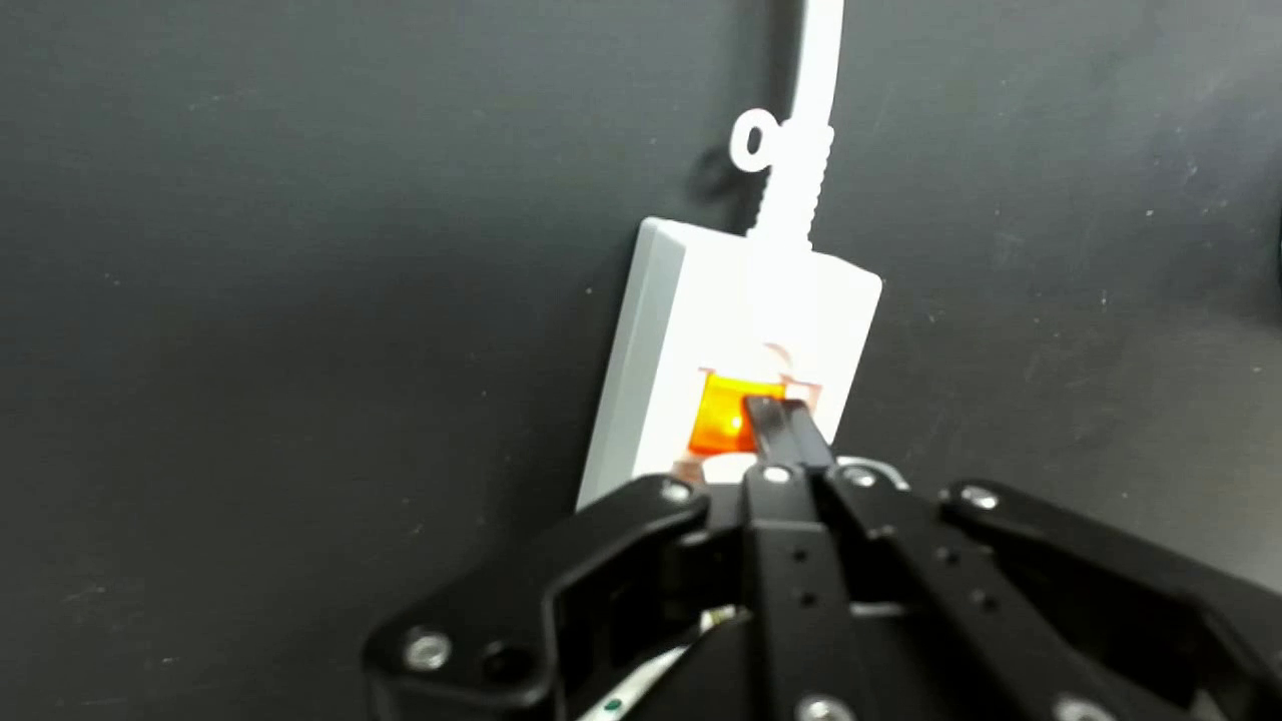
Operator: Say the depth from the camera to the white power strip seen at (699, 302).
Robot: 15.7cm.
